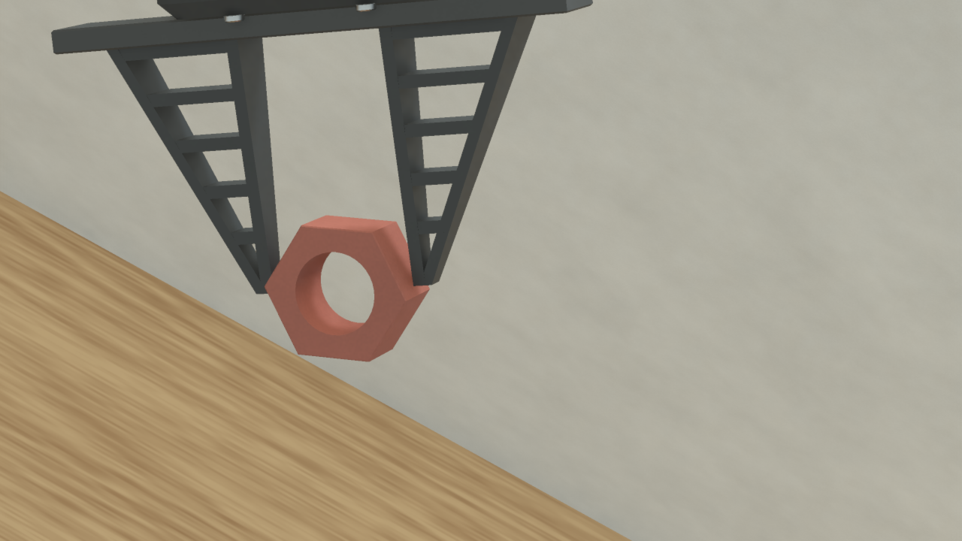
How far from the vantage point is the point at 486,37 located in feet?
4.80

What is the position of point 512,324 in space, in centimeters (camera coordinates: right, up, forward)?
(1.7, -3.0, 173.7)

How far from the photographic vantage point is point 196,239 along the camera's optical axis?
6.195 ft

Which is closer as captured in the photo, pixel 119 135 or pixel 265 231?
pixel 265 231

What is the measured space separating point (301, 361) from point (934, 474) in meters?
0.50

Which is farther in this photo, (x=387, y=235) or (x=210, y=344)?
(x=210, y=344)

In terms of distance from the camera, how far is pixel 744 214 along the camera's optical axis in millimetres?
1474

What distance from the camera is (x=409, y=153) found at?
76.1cm

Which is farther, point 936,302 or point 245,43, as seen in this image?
point 936,302

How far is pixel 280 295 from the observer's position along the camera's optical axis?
0.77 m

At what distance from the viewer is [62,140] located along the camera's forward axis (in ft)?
6.13

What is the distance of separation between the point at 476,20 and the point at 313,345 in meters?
0.09

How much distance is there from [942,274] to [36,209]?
29.81 inches

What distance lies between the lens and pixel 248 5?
758 millimetres

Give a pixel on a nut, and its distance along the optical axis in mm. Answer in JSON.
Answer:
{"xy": [310, 303], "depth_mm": 779}

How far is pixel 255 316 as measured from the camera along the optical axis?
1946 millimetres

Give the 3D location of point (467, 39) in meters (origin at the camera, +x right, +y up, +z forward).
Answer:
(-0.006, 0.108, 1.475)

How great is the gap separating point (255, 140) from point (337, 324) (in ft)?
0.16
